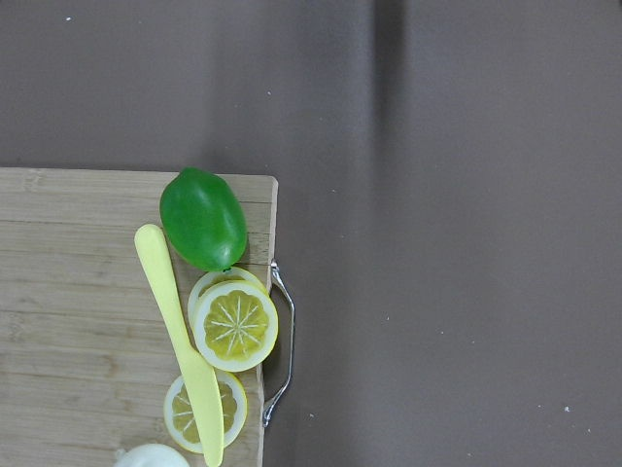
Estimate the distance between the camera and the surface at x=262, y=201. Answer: Approximately 32.5 cm.
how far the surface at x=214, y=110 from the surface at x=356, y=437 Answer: Approximately 26.5 cm.
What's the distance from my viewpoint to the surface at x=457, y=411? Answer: Approximately 31.4 cm.
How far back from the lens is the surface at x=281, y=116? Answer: Approximately 34.5 cm.
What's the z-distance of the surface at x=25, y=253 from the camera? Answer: Approximately 33.8 cm.
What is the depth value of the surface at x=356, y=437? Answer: Approximately 31.8 cm.
